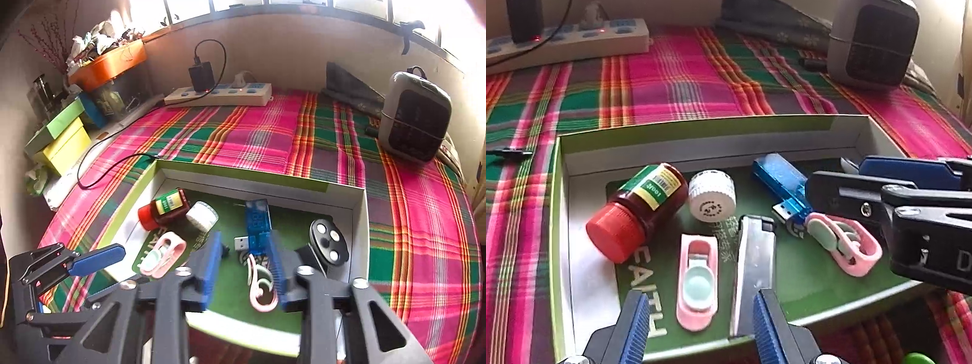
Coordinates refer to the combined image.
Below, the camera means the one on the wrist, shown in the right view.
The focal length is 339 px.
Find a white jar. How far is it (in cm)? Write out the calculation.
Pixel: (712, 196)
Opposite edges: (712, 170), (712, 224)
Apparent size = 224 − 170 = 54 px
Actual size ≈ 3.2 cm
Distance = focal length × actual size / apparent size = 339 × 3.2 / 54 = 20.1 cm
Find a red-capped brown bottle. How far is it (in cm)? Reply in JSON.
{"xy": [639, 209], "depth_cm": 16.9}
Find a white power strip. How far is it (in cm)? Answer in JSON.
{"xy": [556, 50], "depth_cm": 34.1}
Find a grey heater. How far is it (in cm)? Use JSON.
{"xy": [873, 36], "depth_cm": 31.6}
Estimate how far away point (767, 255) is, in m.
0.179
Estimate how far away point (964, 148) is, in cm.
32.2
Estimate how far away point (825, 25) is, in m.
0.425
